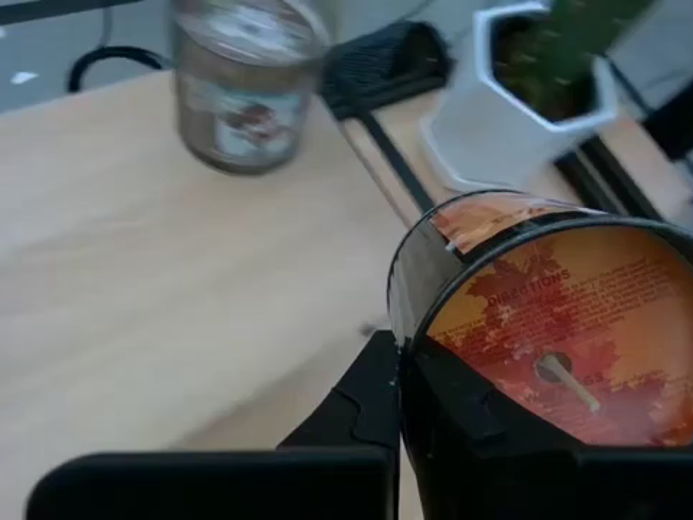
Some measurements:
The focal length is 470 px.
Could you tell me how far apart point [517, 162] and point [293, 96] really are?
About 287 mm
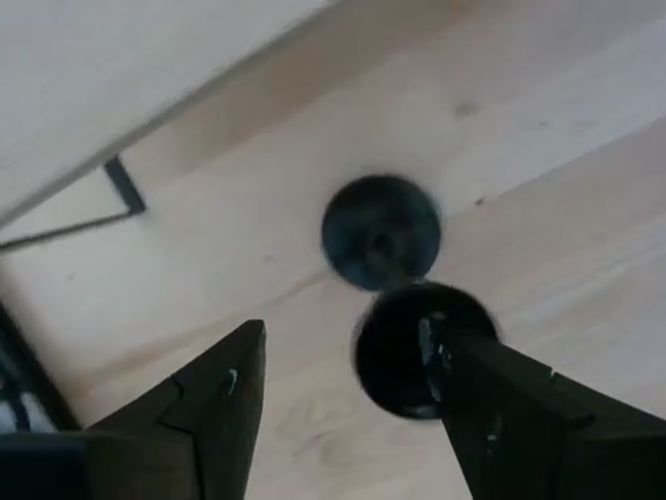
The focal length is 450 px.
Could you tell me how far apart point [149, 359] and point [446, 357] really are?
About 256 mm
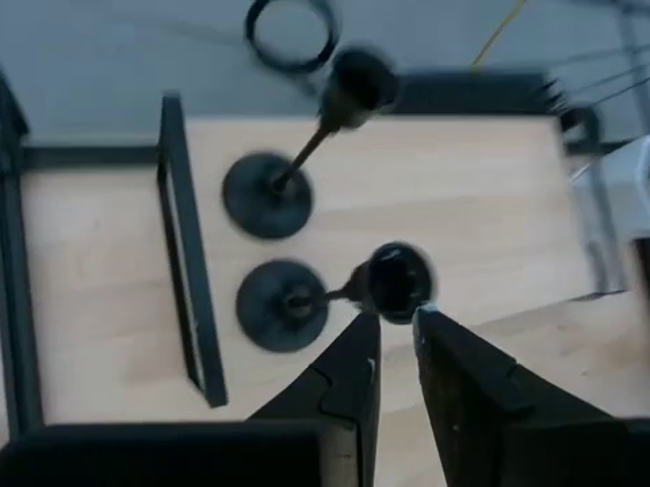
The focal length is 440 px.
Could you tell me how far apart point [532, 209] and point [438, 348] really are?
About 401 mm
